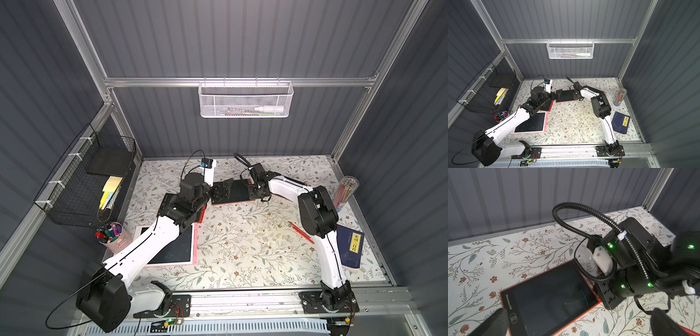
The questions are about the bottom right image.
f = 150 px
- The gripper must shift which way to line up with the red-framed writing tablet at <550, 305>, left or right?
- Left.
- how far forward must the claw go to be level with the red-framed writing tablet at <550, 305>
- 0.181 m.
